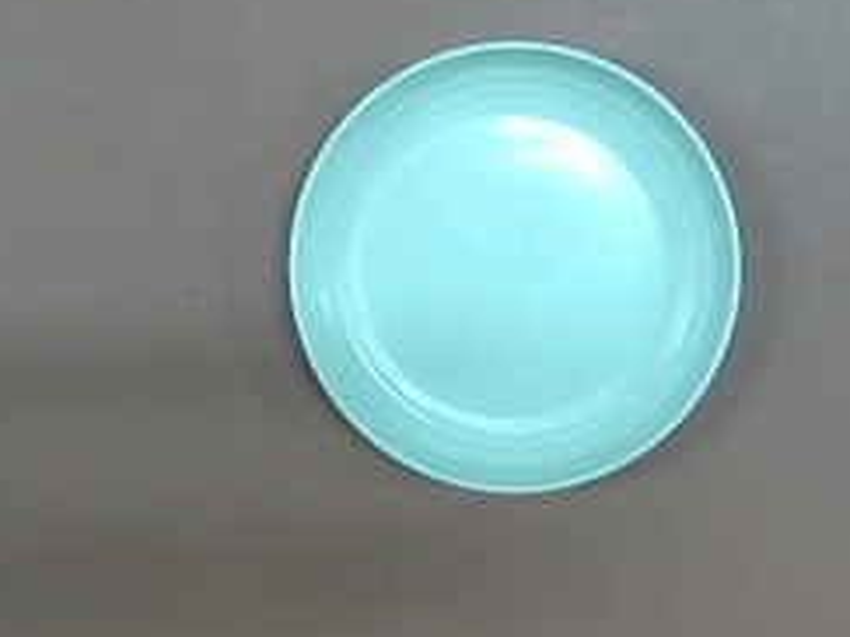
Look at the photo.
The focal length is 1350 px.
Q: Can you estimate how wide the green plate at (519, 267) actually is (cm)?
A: 20.0 centimetres
